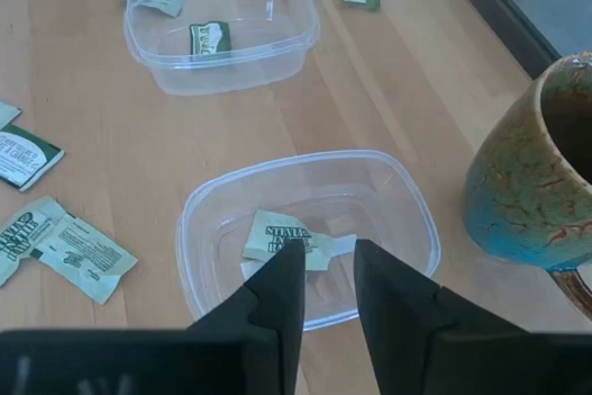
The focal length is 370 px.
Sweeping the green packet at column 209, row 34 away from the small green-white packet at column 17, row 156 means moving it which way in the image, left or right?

right

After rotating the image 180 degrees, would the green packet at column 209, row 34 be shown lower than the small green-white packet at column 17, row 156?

yes

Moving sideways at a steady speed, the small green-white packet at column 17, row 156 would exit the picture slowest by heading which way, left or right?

right

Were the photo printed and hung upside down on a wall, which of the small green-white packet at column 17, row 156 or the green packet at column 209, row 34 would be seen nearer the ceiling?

the small green-white packet

